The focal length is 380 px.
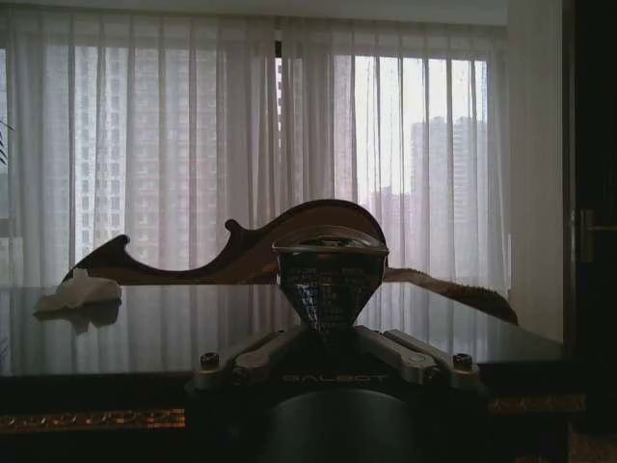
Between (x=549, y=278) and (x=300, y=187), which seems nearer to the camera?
(x=549, y=278)

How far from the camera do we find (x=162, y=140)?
8.068 ft

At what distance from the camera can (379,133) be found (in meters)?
2.607

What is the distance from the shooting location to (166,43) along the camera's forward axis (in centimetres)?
247.2

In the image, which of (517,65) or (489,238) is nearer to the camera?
(517,65)

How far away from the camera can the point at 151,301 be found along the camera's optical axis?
20.67 inches

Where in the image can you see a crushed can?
[330,268]

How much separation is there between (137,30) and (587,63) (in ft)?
8.352

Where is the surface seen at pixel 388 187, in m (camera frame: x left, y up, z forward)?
(-0.591, 0.319, 2.608)

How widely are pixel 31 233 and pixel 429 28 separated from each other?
3.016m

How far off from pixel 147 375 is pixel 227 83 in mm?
2541

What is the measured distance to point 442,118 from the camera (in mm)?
2645

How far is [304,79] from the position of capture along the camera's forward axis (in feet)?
8.453

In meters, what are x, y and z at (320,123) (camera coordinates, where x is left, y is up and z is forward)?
(-0.117, 0.752, 2.583)

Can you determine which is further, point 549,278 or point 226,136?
point 226,136

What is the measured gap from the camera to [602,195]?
1.635 meters

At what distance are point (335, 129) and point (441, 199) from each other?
0.877m

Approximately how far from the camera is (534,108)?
6.369ft
